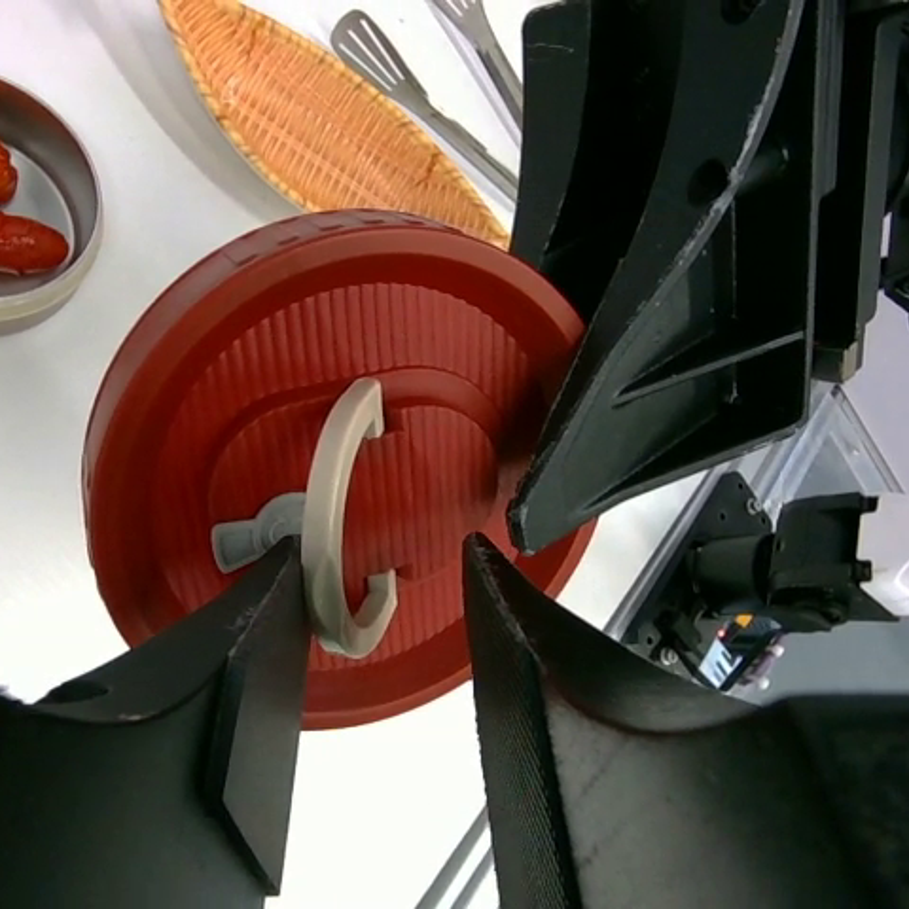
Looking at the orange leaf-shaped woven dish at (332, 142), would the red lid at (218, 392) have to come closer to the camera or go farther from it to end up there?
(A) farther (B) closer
(A) farther

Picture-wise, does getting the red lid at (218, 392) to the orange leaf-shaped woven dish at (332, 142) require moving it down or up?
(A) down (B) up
(B) up

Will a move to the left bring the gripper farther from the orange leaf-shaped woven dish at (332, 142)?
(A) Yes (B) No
(B) No

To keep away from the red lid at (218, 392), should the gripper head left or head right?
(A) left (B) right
(B) right

